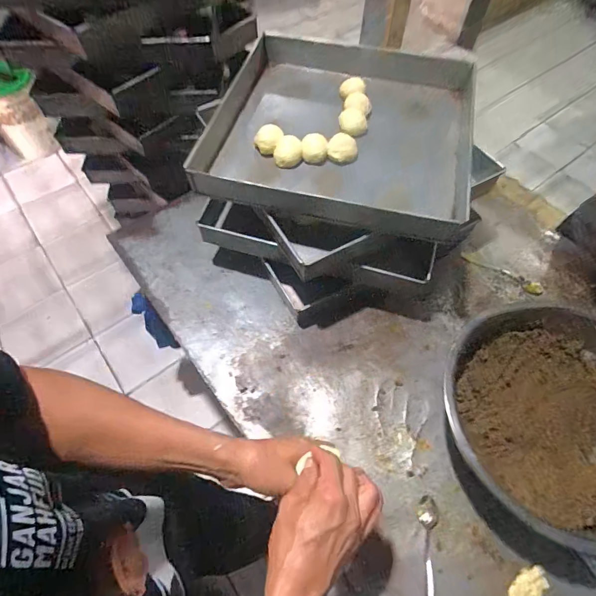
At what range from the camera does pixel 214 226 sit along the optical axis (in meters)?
0.71

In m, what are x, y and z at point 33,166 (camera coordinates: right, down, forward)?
(-1.338, -0.663, 1.900)

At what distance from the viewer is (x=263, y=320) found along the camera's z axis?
0.74m

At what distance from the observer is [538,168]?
1951mm

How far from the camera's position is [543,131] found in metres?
2.05

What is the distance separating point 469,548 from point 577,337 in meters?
0.38

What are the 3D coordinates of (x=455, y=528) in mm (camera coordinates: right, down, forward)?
(237, 348, 567)

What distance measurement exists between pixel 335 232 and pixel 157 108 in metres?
0.59

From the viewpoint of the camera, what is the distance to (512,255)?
818 mm

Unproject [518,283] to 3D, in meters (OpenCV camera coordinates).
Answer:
(0.459, -0.030, 0.784)

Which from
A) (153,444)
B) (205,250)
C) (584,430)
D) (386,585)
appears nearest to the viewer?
(153,444)

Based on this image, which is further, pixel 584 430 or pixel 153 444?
pixel 584 430

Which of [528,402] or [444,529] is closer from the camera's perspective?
[444,529]

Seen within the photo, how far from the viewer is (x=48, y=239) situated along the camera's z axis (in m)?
1.85

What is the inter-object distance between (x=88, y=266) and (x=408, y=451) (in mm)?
1511

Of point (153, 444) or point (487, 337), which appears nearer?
point (153, 444)

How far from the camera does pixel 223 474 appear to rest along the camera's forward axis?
404mm

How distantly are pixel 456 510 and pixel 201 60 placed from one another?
1.09 m

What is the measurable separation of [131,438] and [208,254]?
1.568ft

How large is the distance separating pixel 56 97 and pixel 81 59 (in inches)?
6.42

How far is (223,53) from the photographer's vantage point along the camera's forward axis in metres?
0.94

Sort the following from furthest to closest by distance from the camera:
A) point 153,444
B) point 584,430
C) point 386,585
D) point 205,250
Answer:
point 205,250 → point 584,430 → point 386,585 → point 153,444

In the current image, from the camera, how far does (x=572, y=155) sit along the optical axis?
1.99 metres
